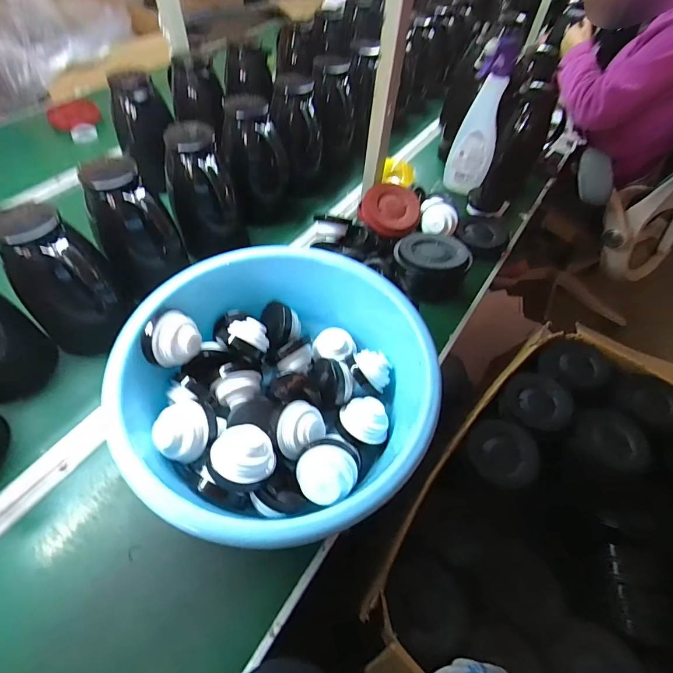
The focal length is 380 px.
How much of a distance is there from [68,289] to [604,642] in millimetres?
915

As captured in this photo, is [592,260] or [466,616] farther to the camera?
[592,260]

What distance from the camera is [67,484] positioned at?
488mm

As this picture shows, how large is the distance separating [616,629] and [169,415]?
0.70 m

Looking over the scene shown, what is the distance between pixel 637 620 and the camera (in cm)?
57.6

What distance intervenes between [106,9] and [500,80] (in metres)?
1.25

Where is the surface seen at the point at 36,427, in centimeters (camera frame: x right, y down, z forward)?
(-43.3, 13.1, 54.7)

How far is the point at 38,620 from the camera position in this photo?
0.41 meters

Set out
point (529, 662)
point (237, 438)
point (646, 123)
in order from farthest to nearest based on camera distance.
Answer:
1. point (646, 123)
2. point (529, 662)
3. point (237, 438)

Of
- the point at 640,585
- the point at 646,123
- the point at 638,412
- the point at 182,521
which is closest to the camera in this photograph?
the point at 182,521

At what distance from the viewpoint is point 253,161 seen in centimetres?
71.9

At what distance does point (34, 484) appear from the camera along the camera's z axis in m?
0.48

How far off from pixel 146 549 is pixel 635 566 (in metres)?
0.74

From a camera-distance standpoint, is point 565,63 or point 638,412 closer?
point 638,412

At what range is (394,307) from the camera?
0.52 meters

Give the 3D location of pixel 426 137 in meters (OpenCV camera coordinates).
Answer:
(0.245, -0.540, 1.032)

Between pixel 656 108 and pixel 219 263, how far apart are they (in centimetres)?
114.5

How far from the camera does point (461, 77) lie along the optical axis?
1.09 m

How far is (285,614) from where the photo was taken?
423 mm

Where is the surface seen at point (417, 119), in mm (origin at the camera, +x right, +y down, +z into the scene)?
(230, -619, 1080)

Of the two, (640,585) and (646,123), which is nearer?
(640,585)

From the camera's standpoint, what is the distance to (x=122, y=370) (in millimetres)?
438

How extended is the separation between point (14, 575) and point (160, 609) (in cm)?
17.7
